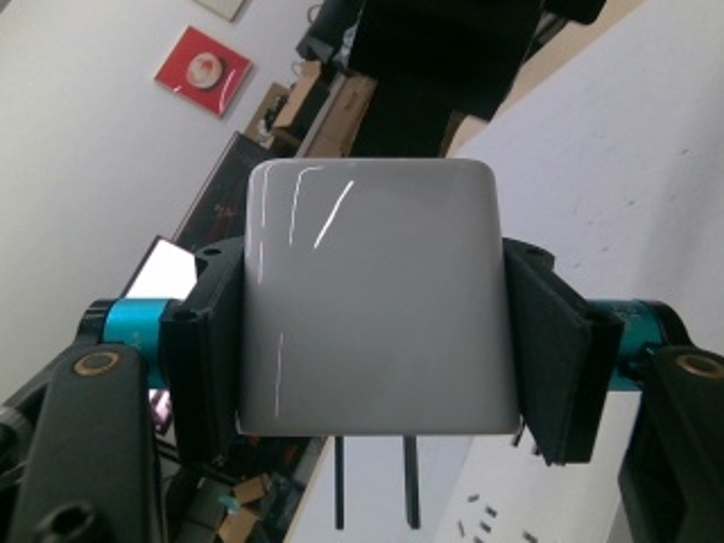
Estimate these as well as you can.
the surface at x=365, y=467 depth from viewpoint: 16 inches
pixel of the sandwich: no sandwich in this image
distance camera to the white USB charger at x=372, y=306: 3 inches
